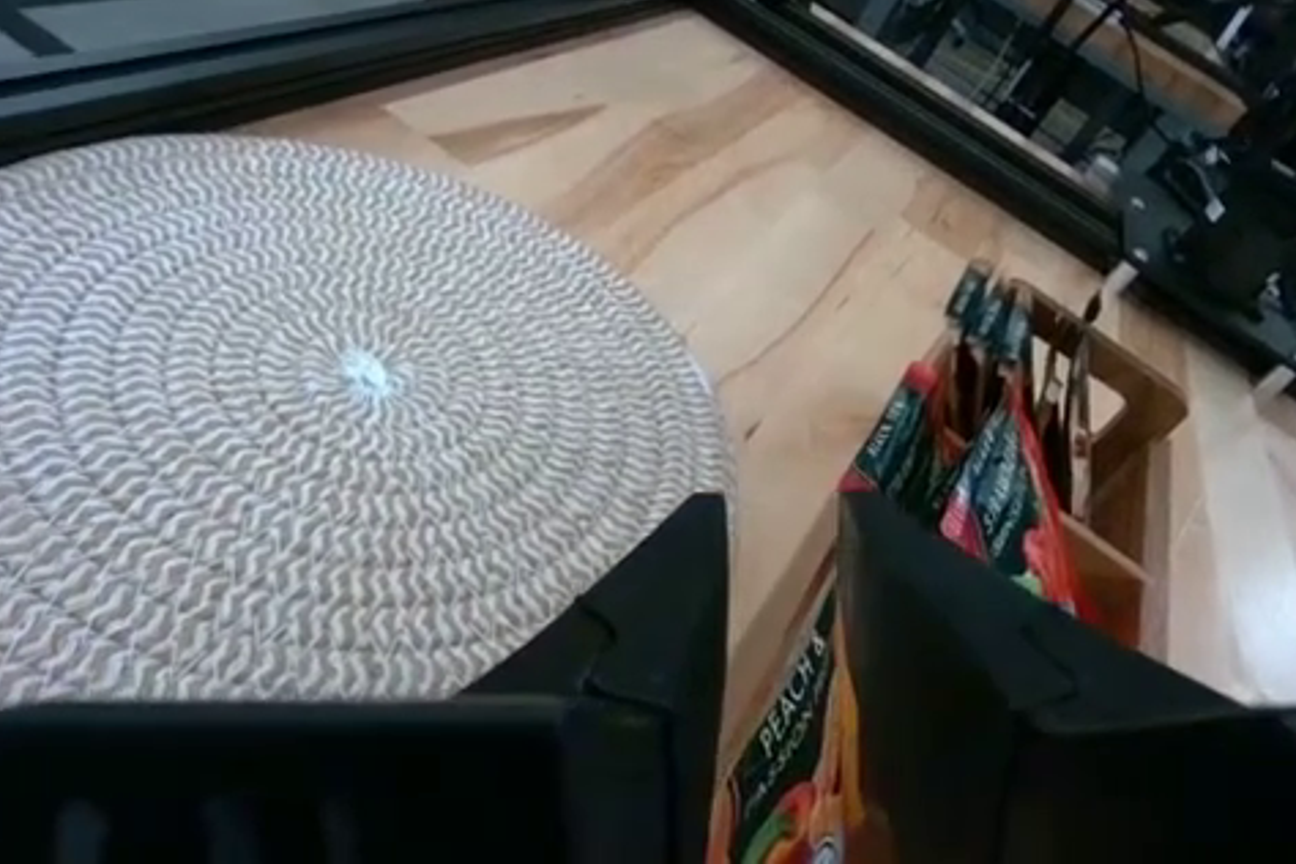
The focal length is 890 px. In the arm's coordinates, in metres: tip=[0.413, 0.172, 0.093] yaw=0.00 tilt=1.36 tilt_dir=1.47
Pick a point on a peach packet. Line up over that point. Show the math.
Peach packet: pixel (783, 756)
Going straight down, the gripper lands at: (566, 855)
Gap right in the picture ≈ 0.017 m
Gap up in the picture ≈ -0.005 m (as if seen from straight overhead; perspective puts the point's pixel above the landing spot)
Picture right, in the arm's axes = (cos(yaw), sin(yaw)) = (cos(0.00), sin(0.00)) = (1.000, 0.000)
Picture up, in the arm's axes = (-sin(yaw), cos(yaw)) = (0.000, 1.000)
Move = gap right · picture right + gap up · picture up = 0.017 · (1.000, 0.000) + (-0.005) · (0.000, 1.000) = (0.017, -0.005) m
New position = tip + move = (0.413, 0.172) + (0.017, -0.005) = (0.430, 0.167) m
Distance to move = √(0.017² + (-0.005)²) = 0.018 m
Lined up before the move (within 0.02 m)? 0.018 < 0.02, so yes
